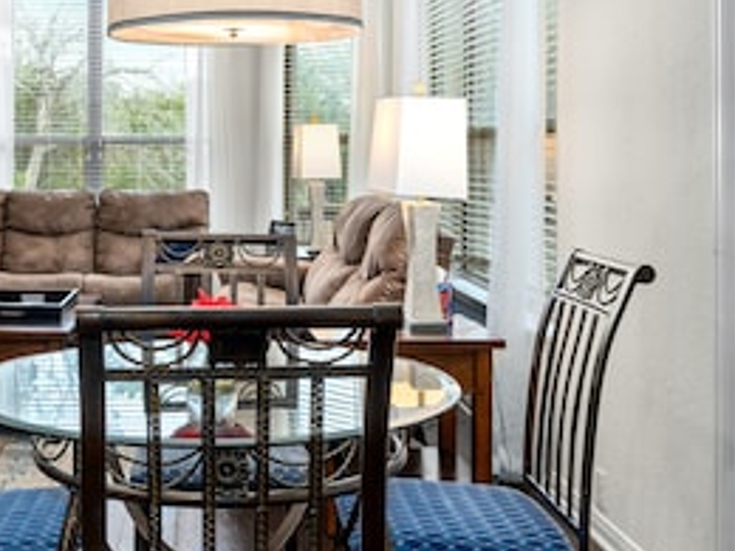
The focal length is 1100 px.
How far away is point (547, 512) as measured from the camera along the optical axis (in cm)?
237

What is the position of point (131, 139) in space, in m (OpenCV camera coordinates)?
(-1.64, -0.94, 7.44)

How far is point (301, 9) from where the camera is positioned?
2046 millimetres

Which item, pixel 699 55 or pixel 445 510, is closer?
pixel 445 510

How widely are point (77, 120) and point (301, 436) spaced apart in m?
6.01

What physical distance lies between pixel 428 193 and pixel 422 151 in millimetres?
130

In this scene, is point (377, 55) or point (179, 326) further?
point (377, 55)

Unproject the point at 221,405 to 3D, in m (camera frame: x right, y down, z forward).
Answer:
(-0.29, 0.25, 2.16)

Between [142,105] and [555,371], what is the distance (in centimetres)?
547

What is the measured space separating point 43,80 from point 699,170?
18.1 ft

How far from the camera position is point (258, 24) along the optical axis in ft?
7.25

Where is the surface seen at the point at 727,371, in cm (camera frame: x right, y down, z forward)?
(82, 21, 273)

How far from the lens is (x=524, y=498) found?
7.98 feet

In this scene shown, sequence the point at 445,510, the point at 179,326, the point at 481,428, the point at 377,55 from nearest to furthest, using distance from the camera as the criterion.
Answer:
the point at 179,326, the point at 445,510, the point at 481,428, the point at 377,55

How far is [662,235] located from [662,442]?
56cm

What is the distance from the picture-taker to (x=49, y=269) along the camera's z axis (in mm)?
6656

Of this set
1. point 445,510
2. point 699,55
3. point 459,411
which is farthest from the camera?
point 459,411

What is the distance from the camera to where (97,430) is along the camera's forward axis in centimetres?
152

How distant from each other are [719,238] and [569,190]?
3.50 ft

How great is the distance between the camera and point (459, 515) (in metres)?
2.28

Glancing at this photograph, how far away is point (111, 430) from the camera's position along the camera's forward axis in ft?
6.10

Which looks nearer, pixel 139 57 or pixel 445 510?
pixel 445 510

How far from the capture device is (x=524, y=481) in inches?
101
